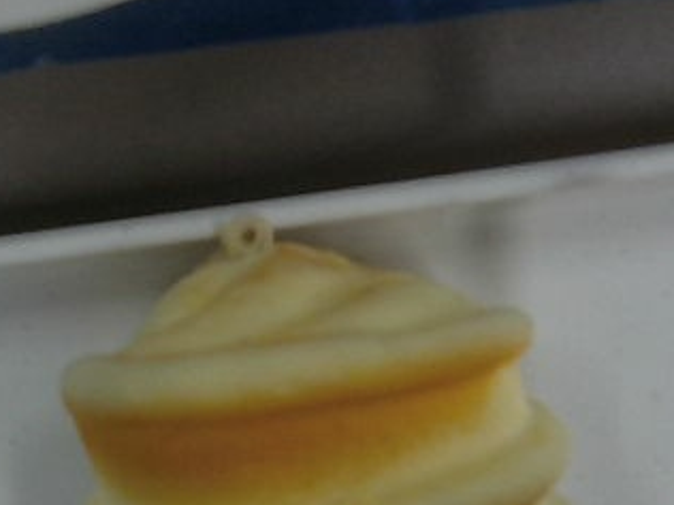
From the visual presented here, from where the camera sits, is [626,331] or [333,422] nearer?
[333,422]

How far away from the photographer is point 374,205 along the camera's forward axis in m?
0.134

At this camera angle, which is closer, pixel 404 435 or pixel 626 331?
pixel 404 435

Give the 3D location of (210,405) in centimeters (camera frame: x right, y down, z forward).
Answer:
(-1.4, 1.7, 11.2)

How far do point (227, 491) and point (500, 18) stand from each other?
2.85 inches

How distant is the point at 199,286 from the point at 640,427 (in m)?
0.071

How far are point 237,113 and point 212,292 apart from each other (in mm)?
26

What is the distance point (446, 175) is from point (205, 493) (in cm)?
5.5

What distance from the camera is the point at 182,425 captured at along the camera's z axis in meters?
0.112

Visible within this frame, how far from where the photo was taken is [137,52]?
135 millimetres

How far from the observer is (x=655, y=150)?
13.8cm

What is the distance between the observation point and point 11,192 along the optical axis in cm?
13.8

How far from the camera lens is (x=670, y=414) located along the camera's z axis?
0.496ft

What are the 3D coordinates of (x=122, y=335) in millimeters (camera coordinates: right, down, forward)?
(-31, 12, 142)

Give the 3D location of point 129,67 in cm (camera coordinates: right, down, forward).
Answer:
(-2.8, -2.5, 13.5)

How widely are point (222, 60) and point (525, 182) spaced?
0.044 m

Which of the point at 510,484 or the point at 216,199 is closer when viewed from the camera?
the point at 510,484

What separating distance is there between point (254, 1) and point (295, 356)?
0.164 feet

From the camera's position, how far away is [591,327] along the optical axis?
0.146 metres

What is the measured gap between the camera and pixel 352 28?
13.6 centimetres

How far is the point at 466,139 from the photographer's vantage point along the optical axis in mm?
141
